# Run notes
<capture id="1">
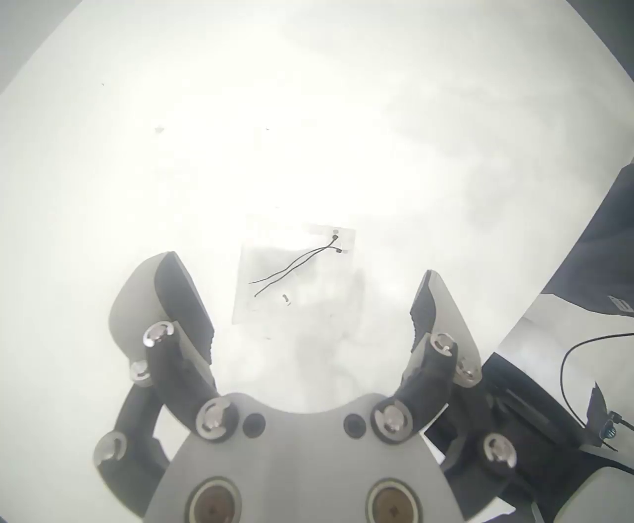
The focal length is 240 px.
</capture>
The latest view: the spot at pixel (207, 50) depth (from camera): 22 cm
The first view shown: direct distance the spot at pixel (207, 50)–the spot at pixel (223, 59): 2 cm
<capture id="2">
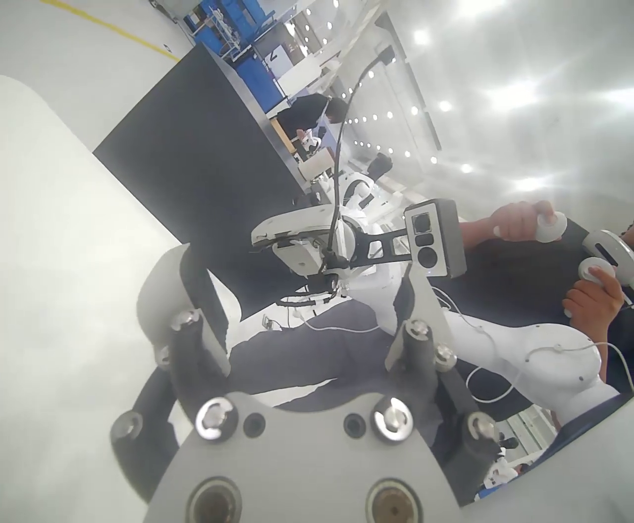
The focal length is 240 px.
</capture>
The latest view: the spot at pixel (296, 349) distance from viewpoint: 63 cm
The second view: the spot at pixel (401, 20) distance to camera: 419 cm
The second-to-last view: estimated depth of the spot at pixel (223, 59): 23 cm
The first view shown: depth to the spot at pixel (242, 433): 6 cm
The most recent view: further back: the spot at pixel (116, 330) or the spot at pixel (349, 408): the spot at pixel (116, 330)
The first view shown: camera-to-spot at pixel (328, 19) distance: 23 cm
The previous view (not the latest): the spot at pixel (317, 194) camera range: 24 cm
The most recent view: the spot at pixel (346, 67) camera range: 555 cm
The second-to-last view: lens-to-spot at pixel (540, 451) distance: 56 cm
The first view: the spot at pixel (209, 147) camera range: 23 cm
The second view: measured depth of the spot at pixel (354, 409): 6 cm
